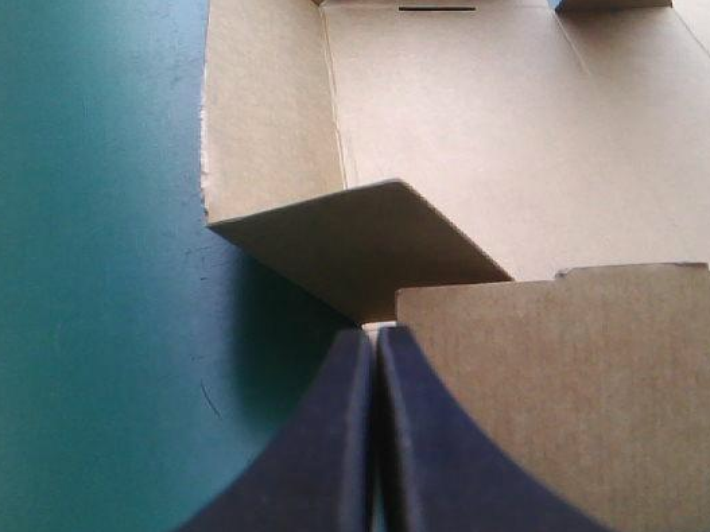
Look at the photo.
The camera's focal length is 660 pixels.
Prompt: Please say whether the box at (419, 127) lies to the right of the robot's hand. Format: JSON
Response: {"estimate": true}

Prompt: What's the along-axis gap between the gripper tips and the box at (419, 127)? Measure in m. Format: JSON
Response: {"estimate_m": 0.305}

